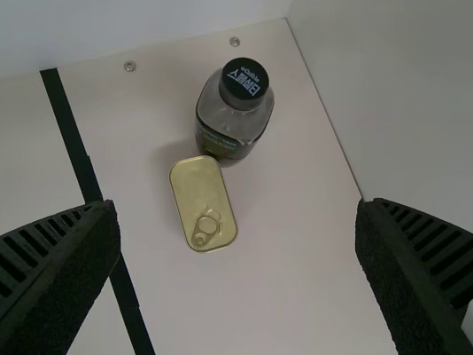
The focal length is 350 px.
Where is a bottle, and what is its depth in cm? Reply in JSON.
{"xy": [236, 103], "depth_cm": 27.9}
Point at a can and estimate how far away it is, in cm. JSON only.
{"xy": [196, 177], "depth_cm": 36.8}
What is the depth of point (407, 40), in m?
0.319
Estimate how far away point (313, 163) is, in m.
0.456
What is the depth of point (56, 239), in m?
0.090
